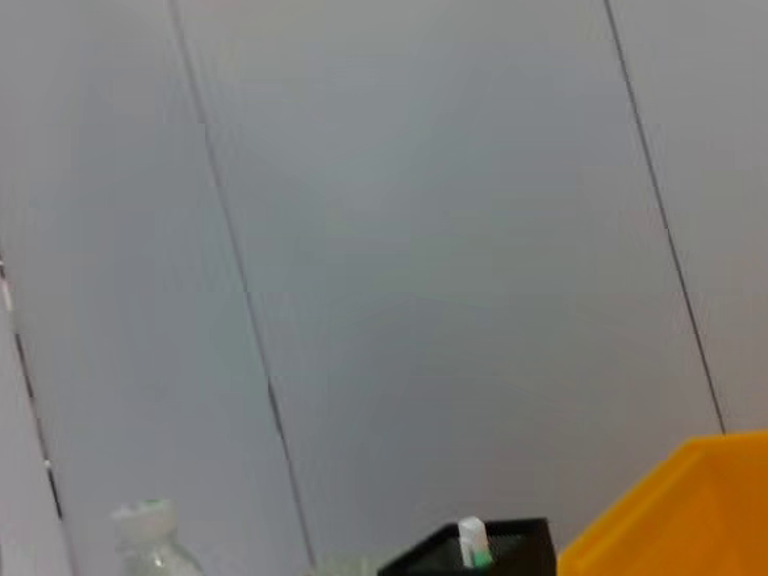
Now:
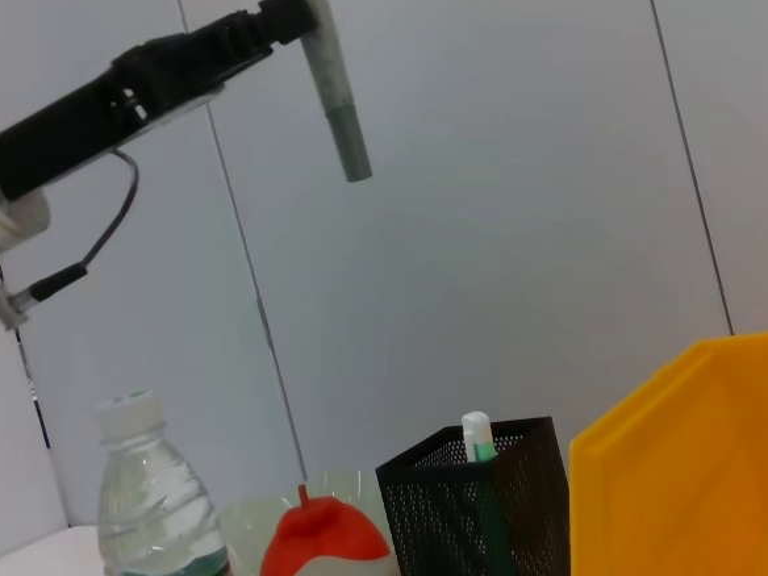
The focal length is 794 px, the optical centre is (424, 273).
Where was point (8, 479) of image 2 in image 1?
[23, 555]
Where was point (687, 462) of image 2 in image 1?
[675, 565]
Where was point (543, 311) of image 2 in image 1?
[541, 401]
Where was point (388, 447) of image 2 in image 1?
[393, 531]
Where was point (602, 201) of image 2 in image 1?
[595, 298]
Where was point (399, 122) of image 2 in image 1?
[401, 219]
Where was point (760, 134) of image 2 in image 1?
[741, 239]
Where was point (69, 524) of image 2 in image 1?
out of view
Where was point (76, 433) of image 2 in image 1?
[90, 510]
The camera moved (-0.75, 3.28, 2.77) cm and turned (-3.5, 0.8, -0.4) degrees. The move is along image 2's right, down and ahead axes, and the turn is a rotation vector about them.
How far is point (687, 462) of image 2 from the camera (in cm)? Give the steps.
Match in image 1: (675, 565)
Lens distortion: small
Without the rotation = (675, 565) rotated by (3.5, -0.8, 0.4) degrees = (656, 512)
Shift in y = 512 - 462 = 50 px
Pixels from centre = 512 - 273 = 239 px
Depth = (focal length · move down - pixels from centre · move ahead) / shift = (794 · 3.28 - 239 · 2.77) / 50 = (2604.32 - 662.03) / 50 = 1942.29 / 50 = 38.8 cm
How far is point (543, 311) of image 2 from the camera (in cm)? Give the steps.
Match in image 1: (541, 401)
Lens distortion: small
Without the rotation = (541, 401) rotated by (3.5, -0.8, 0.4) degrees = (528, 352)
Shift in y = 352 - 311 = 41 px
Pixels from centre = 352 - 273 = 79 px
Depth = (focal length · move down - pixels from centre · move ahead) / shift = (794 · 3.28 - 79 · 2.77) / 41 = (2604.32 - 218.83) / 41 = 2385.49 / 41 = 58.2 cm
